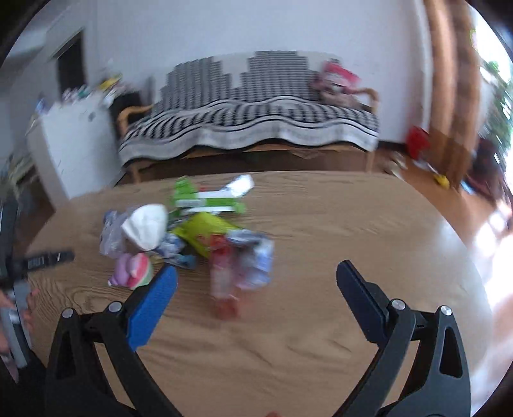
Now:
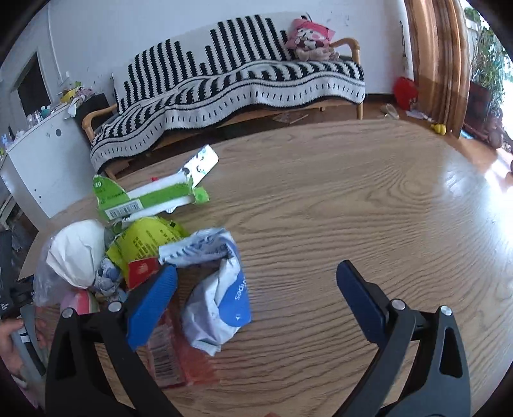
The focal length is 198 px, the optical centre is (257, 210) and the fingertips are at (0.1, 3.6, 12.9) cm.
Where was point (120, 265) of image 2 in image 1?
[185, 237]
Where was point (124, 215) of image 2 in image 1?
[188, 208]
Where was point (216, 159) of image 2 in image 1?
[250, 186]
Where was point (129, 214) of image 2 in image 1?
[189, 207]
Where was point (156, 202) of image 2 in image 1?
[211, 205]
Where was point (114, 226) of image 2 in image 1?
[175, 214]
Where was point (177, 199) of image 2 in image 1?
[224, 207]
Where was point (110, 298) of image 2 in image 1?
[169, 259]
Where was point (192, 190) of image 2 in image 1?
[234, 203]
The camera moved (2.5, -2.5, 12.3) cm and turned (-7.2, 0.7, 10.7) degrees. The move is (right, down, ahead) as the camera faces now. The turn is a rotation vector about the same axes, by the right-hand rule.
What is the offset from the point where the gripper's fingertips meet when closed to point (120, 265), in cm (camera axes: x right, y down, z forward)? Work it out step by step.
Same point in image 1: (185, 237)
Lens distortion: too large to triangulate
Estimated depth ≈ 14.7 cm
Right of the camera ≈ -12.8 cm
Down from the camera ≈ 5.1 cm
Offset = (right, down, depth) - fingertips = (-12.8, 5.1, 14.7) - (0.1, 3.6, 12.9) = (-12.9, 1.5, 1.8) cm
Between the fingers? no
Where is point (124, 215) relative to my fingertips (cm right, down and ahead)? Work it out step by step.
Same point in image 1: (188, 208)
Lens distortion: too large to triangulate
Estimated depth ≈ 17.7 cm
Right of the camera ≈ -14.2 cm
Down from the camera ≈ 0.5 cm
Offset = (right, down, depth) - fingertips = (-14.2, 0.5, 17.7) - (0.1, 3.6, 12.9) = (-14.3, -3.1, 4.8) cm
Between the fingers? no
